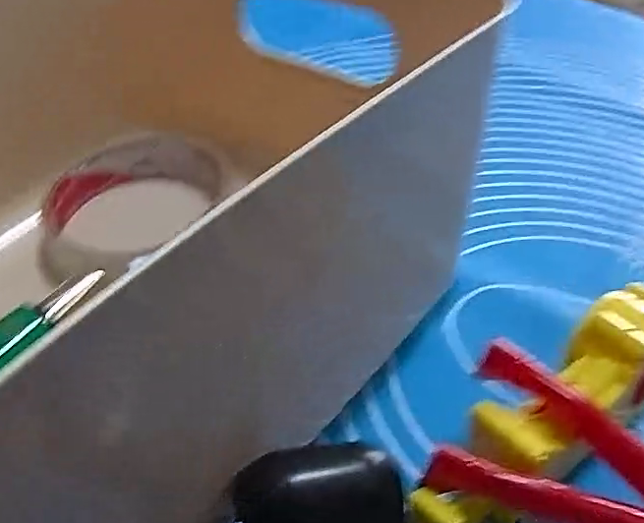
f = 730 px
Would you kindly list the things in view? Box, tape roll, green object with metal tip, black rounded object, yellow and red pieces, blue patterned surface
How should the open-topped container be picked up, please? By the cut-out handle hole
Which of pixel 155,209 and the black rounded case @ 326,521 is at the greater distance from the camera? pixel 155,209
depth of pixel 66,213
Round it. 32 centimetres
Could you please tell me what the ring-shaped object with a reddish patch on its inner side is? A roll of tape
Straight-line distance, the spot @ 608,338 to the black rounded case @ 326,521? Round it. 10 centimetres
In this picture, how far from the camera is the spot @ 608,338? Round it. 21 centimetres
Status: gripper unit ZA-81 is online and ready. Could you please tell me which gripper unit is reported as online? The gripper unit reported as online is ZA-81.
